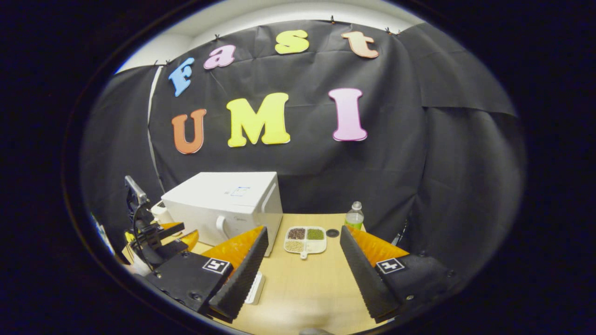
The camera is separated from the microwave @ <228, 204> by 38.0 cm.
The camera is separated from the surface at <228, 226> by 37.7 cm.
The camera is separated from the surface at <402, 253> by 7.3 cm.
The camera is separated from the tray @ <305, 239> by 52.7 cm.
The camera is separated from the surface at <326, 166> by 73.5 cm.
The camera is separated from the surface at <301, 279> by 34.0 cm.
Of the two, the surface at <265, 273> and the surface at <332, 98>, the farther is the surface at <332, 98>.
